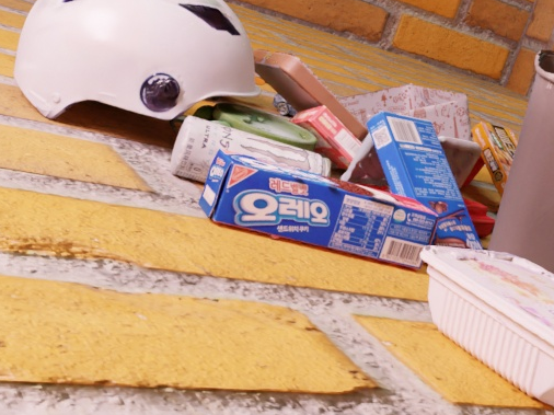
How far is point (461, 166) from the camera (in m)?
1.057
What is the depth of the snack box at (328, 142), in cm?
114.9
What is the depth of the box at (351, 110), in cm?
122.6
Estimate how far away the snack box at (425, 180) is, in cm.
100.8
